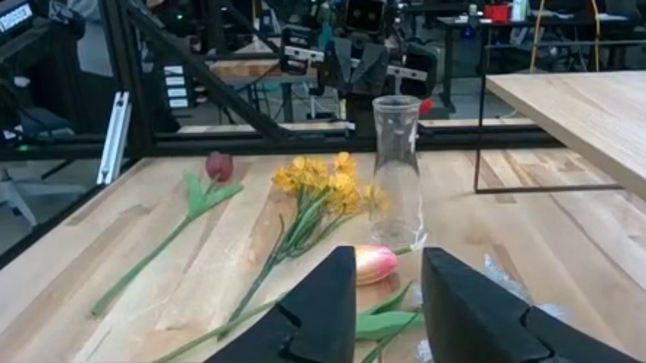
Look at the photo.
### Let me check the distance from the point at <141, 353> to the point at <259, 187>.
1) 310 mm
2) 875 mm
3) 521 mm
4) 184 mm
1) 310 mm

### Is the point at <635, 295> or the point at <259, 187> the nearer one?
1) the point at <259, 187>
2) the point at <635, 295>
2) the point at <635, 295>

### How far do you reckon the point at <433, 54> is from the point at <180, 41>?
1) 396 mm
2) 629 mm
1) 396 mm

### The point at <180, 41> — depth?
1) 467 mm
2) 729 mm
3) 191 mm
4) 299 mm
2) 729 mm

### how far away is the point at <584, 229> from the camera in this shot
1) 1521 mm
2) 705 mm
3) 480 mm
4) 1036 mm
3) 480 mm

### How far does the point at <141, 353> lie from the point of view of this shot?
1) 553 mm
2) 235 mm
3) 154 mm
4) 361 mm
4) 361 mm

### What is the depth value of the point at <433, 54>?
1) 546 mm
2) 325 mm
1) 546 mm

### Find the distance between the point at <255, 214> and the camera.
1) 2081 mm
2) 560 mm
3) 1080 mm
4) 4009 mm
2) 560 mm

